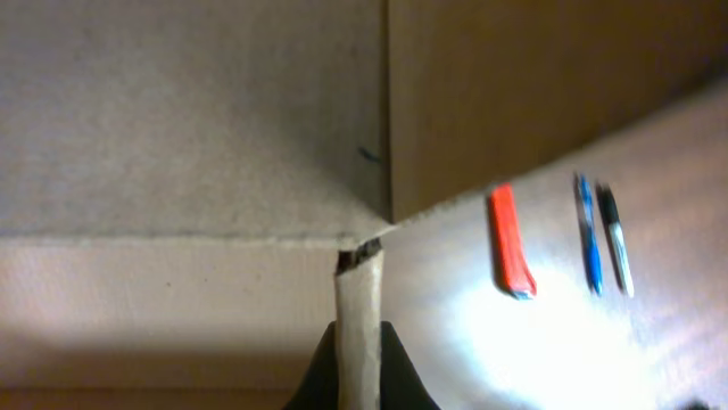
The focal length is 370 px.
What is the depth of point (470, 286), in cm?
40.8
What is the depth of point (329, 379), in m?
0.064
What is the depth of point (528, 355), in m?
0.423
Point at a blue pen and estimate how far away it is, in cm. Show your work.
Location: (593, 262)
Opposite edges: (583, 175), (596, 293)
Apparent size = √((596 - 583)² + (293 - 175)²) = 119 px
Physical size ≈ 14.4 cm
Depth = focal length × physical size / apparent size = 370 × 14.4 / 119 = 44.8 cm
